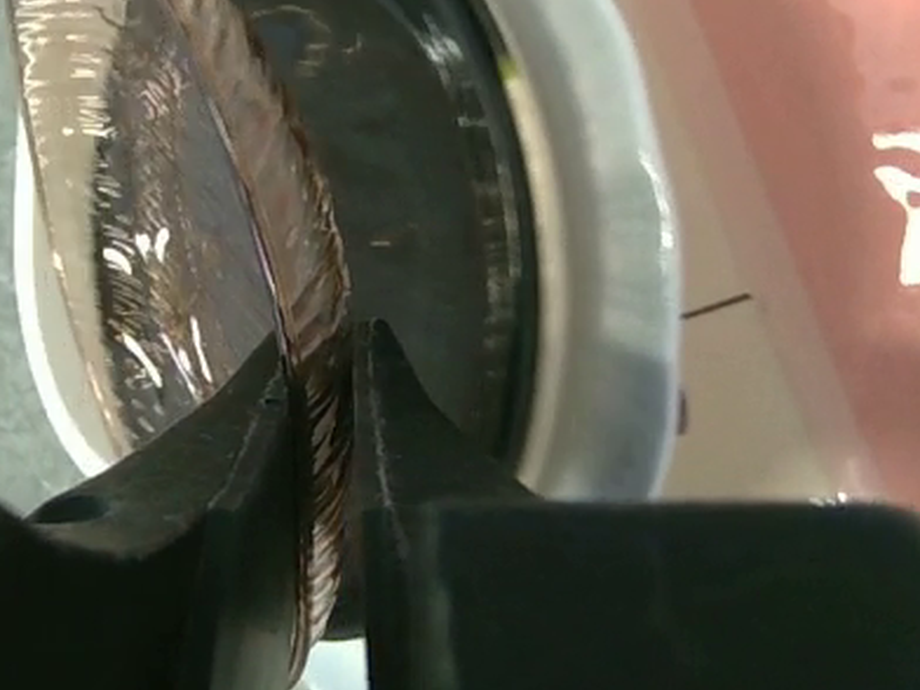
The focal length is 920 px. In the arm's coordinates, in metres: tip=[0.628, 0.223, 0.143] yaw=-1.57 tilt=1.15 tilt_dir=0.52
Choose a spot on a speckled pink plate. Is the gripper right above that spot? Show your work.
Speckled pink plate: at (817, 19)
Going straight down, the gripper lands at: (346, 337)
Offset right in the image ≈ 0.056 m
Offset up in the image ≈ 0.050 m
Image right, in the arm's axes = (cos(yaw), sin(yaw)) = (cos(-1.57), sin(-1.57)) = (0.001, -1.000)
Image up, in the arm's axes = (-sin(yaw), cos(yaw)) = (1.000, 0.001)
Move = offset right · image right + offset up · image up = 0.056 · (0.001, -1.000) + 0.050 · (1.000, 0.001) = (0.050, -0.056) m
Goal = tip + move = (0.628, 0.223) + (0.050, -0.056) = (0.678, 0.167) m
Distance to move = √(0.050² + (-0.056)²) = 0.075 m
Lined up (within 0.02 m)? 0.075 ≥ 0.02, so no
